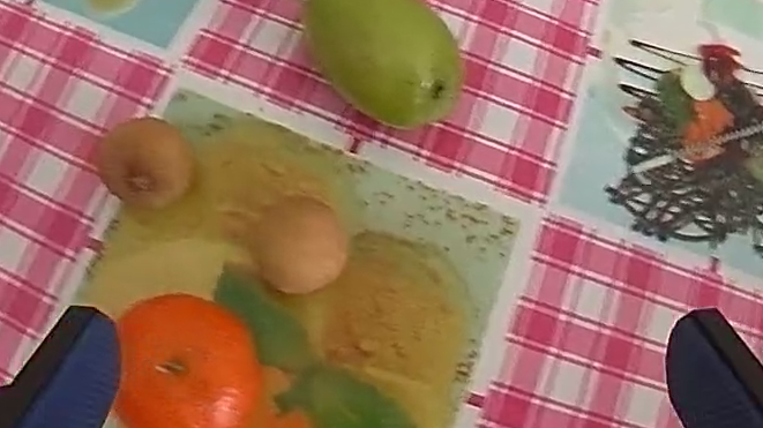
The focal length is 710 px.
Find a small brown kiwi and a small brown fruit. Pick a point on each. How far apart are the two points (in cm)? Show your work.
Small brown kiwi: at (146, 157), depth ≈ 18.4 cm
Small brown fruit: at (299, 241), depth ≈ 18.2 cm
Difference in the image plane ≈ 4.8 cm
Depth difference = 18.4 - 18.2 = 0.2 cm
Straight-line distance = √(difference in the image plane² + depth difference²) = √(4.8² + 0.2²) = 4.8 cm
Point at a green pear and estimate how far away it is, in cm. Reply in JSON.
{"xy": [376, 38], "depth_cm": 19.7}
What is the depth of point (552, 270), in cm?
20.8
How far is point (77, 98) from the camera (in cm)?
21.1
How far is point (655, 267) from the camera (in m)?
0.212
